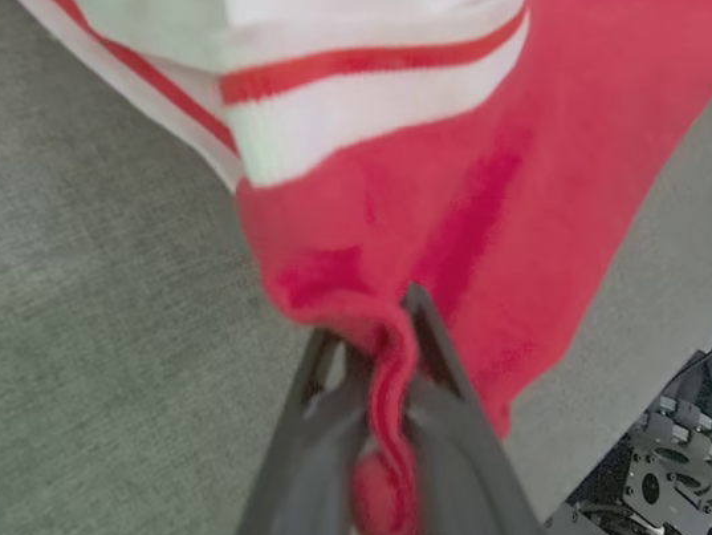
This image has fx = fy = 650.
The point at (x=625, y=384) lies at roughly 9.3 inches from the camera.
As for the point at (x=8, y=509) and the point at (x=531, y=453), the farther away is the point at (x=531, y=453).
The estimated depth of the point at (x=615, y=264) from the camera is 9.3 inches.
The point at (x=191, y=303) sits 5.9 inches from the camera.
The point at (x=497, y=136) and the point at (x=531, y=453) sit about 3.9 inches from each other.
